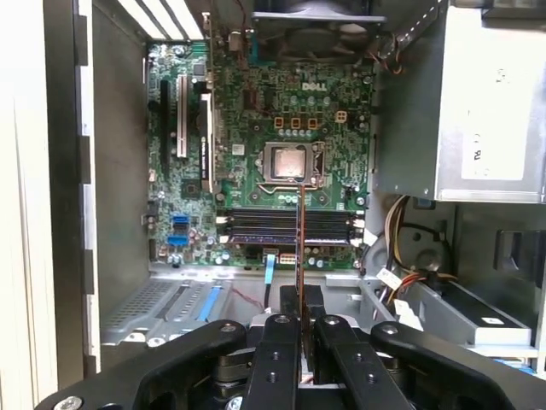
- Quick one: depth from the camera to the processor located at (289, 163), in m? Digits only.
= 0.371
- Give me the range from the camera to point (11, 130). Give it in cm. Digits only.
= 38.1
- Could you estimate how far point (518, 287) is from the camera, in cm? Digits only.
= 26.3
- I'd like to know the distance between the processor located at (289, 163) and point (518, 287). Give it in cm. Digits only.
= 23.4
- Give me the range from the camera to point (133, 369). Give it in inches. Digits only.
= 3.4
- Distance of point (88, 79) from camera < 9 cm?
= No
